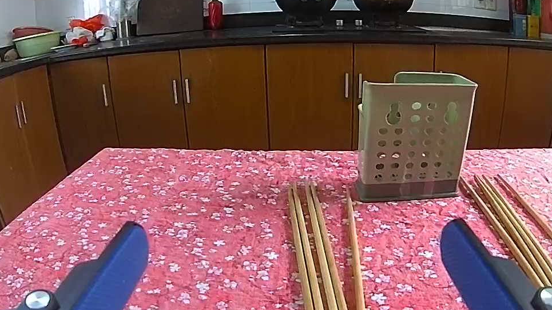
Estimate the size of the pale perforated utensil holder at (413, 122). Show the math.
Physical size ≈ 15.7 cm
Opposite edges: (414, 199), (418, 72)
Size in pixels = √((418 - 414)² + (199 - 72)²) = 127 px
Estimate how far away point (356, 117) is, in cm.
158.0
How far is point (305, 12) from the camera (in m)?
1.63
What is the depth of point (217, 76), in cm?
151.1
